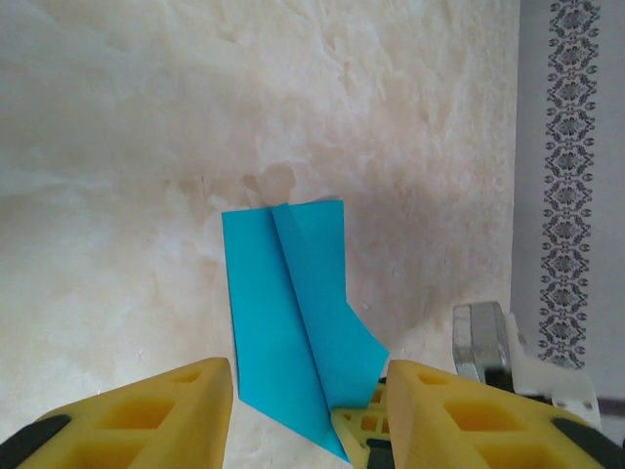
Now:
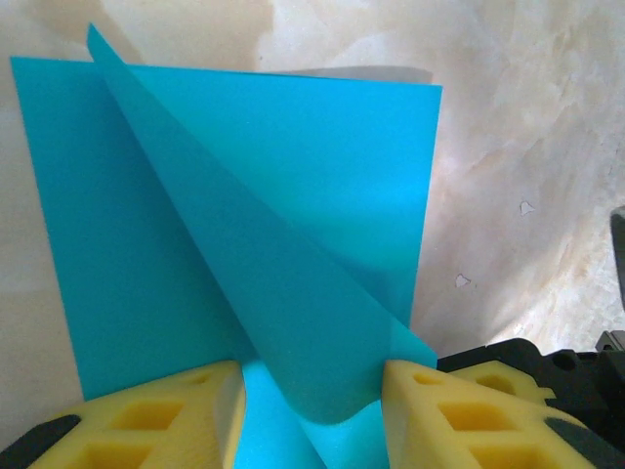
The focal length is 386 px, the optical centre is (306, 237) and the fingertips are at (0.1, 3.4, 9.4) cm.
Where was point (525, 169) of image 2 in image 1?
[394, 252]
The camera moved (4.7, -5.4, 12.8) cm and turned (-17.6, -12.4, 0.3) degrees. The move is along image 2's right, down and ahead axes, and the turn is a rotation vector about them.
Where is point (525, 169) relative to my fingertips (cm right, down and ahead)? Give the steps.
In image 1: (394, 252)
Lens distortion: small
With the camera's turn undone = (394, 252) rotated by (17.6, 12.4, -0.3) degrees = (494, 126)
Disparity in y = 126 - 169 = -43 px
Pixels from centre = 126 - 237 = -111 px
Depth = (focal length × move down - pixels from centre × move ahead) / disparity = (386 × (-5.4) - (-111) × 12.8) / (-43) = (-2084.4 - (-1420.8)) / (-43) = -663.6 / (-43) = 15.4 cm
Right of the camera = (x - centre x) × depth / focal length = (525 - 306) × 15.4 / 386 = 8.7 cm
Down from the camera = (y - centre y) × depth / focal length = (169 - 237) × 15.4 / 386 = -2.7 cm
From the fingertips = (right, down, depth) - fingertips = (8.7, -2.7, 15.4) - (0.1, 3.4, 9.4) = (8.6, -6.1, 6.0) cm
Between the fingers? no
